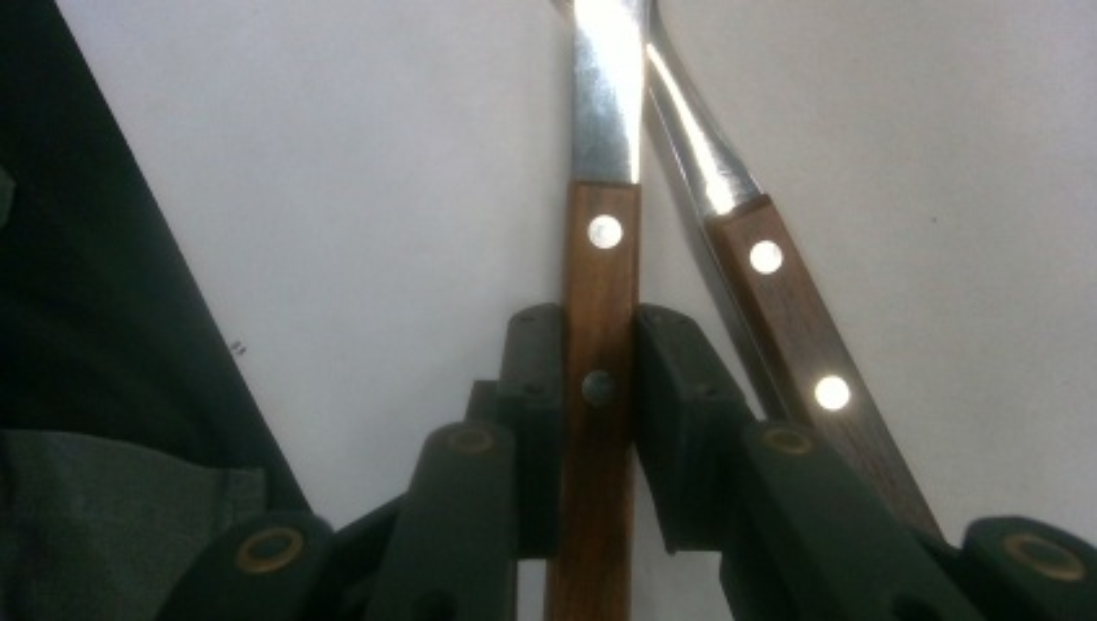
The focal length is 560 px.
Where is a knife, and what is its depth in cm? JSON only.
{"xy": [824, 397], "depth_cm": 8.8}
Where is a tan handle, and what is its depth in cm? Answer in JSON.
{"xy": [588, 570], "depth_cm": 8.6}
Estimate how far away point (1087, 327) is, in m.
0.11
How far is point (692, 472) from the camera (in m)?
0.07
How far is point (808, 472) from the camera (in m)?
0.06
